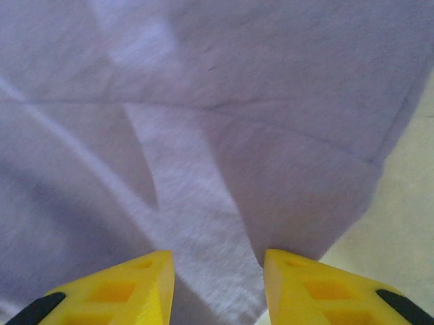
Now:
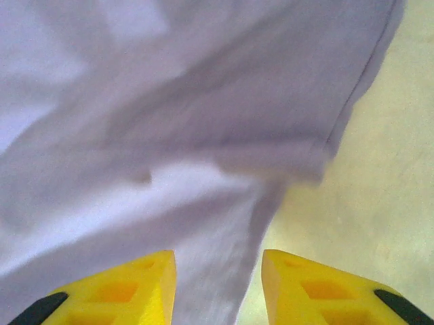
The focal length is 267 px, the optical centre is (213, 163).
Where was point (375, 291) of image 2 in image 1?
on the gripper
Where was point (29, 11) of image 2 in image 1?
out of view
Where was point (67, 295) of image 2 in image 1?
on the gripper
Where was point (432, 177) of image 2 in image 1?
out of view
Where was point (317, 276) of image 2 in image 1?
on the gripper
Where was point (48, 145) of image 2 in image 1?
[36, 96]
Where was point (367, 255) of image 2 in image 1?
out of view
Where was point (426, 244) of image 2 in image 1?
out of view
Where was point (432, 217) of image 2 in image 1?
out of view
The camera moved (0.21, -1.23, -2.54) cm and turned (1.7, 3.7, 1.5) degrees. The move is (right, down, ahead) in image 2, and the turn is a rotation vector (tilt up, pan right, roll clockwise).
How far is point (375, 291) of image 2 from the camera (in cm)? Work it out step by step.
Same point in image 1: it moves with the camera, so can't triangulate
Estimated depth ~ 6.2 cm
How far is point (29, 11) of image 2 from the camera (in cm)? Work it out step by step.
Same point in image 1: out of view, so can't triangulate
Estimated depth ~ 10.6 cm
